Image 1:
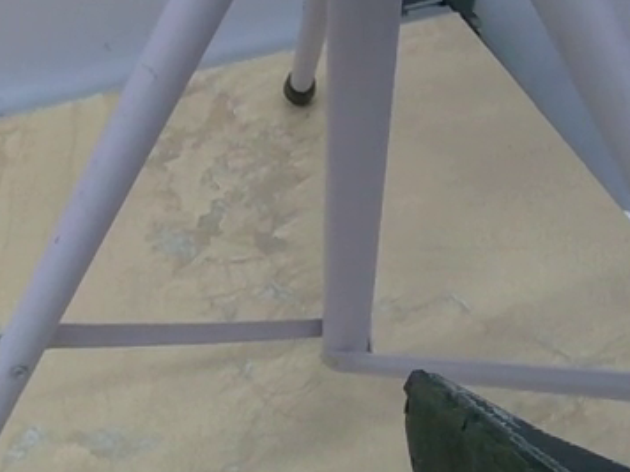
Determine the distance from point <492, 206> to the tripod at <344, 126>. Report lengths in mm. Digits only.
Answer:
221
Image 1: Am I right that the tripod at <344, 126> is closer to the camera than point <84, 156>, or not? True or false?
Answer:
true
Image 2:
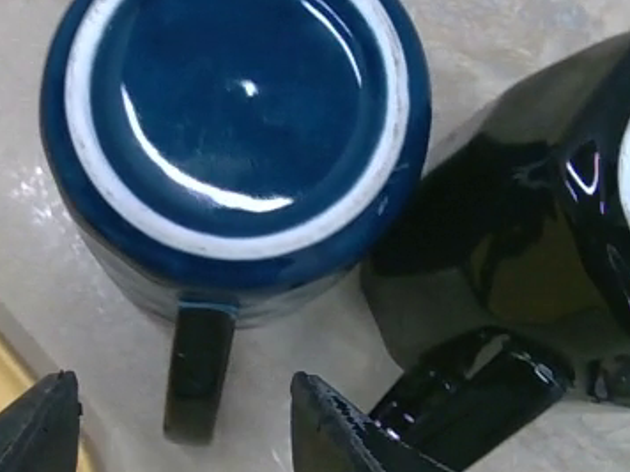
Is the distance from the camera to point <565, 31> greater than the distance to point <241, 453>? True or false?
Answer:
true
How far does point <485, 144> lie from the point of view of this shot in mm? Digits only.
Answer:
167
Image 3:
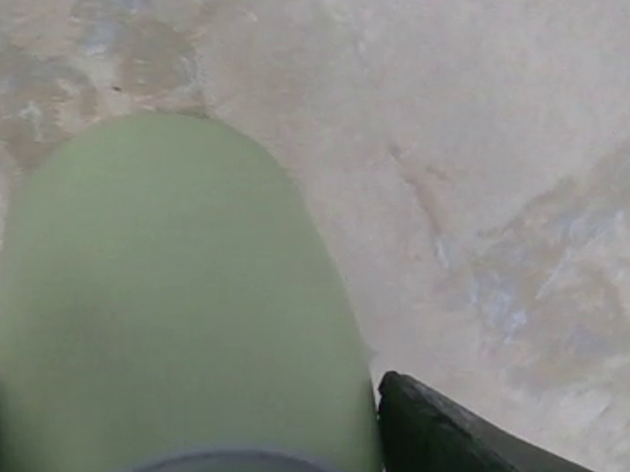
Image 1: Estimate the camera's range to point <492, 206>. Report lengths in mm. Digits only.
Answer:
436
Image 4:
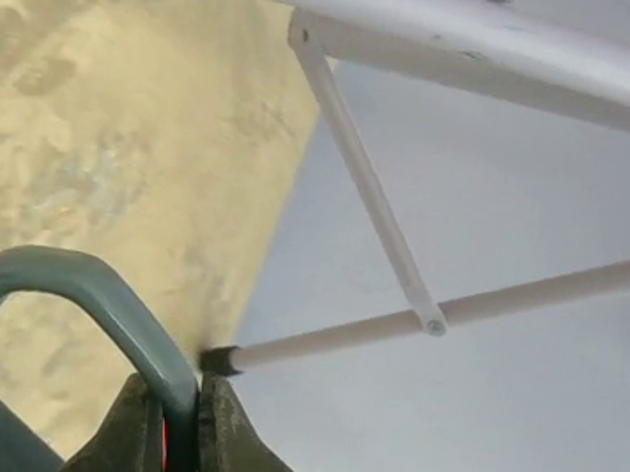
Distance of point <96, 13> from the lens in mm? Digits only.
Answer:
257
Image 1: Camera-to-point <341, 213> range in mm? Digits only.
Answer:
260
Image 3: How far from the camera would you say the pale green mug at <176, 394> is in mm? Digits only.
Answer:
110
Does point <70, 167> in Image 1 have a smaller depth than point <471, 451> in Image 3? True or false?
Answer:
false
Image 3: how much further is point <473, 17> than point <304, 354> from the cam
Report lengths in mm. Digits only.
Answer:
70
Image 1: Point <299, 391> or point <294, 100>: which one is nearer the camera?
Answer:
point <299, 391>
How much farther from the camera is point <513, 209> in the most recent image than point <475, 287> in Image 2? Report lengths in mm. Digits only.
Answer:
337
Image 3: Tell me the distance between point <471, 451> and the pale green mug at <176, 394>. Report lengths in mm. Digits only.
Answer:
42
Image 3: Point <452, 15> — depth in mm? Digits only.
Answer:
194
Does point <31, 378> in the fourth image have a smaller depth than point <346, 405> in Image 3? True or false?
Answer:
false
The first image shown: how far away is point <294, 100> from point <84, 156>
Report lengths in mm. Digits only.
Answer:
136
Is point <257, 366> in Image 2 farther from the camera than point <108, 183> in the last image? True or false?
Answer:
false
